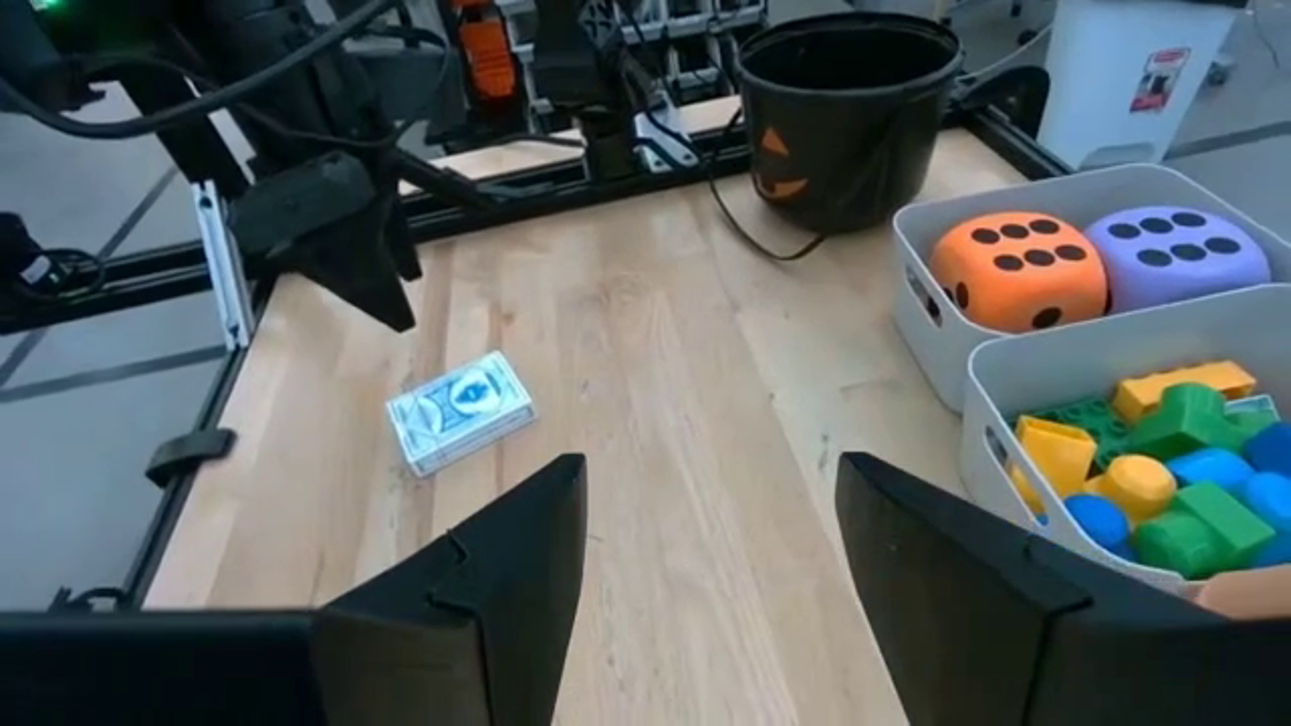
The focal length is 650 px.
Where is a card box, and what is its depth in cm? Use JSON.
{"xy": [462, 412], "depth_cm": 45.5}
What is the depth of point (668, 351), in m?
0.496
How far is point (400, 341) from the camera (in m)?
0.554
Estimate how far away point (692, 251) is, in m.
0.586
